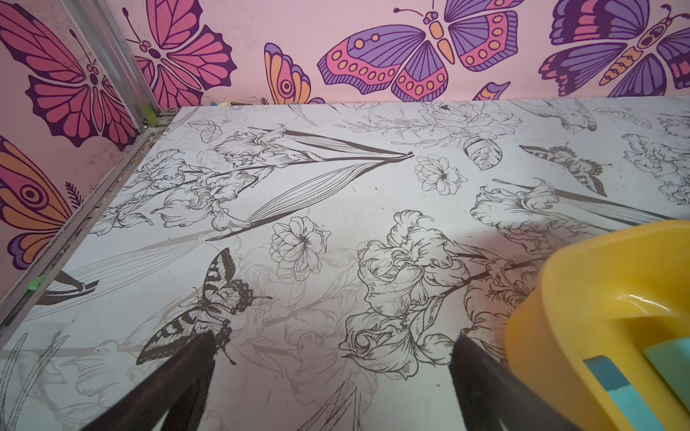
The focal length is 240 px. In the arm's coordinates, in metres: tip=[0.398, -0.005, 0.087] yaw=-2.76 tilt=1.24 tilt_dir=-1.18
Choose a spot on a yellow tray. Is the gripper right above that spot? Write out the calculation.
Yellow tray: at (607, 304)
Spot straight below the gripper: (340, 392)
Error right in the image ~ 0.200 m
Error up in the image ~ 0.049 m
Image right, in the arm's axes = (cos(yaw), sin(yaw)) = (cos(-2.76), sin(-2.76)) = (-0.928, -0.372)
Image up, in the arm's axes = (-sin(yaw), cos(yaw)) = (0.372, -0.928)
Move = error right * image right + error up * image up = 0.200 * (-0.928, -0.372) + 0.049 * (0.372, -0.928) = (-0.167, -0.120) m
New position = tip + move = (0.398, -0.005) + (-0.167, -0.120) = (0.231, -0.125) m
Distance to move = sqrt((-0.167)**2 + (-0.120)**2) = 0.206 m
Lined up (within 0.02 m)? 0.206 >= 0.02, so no
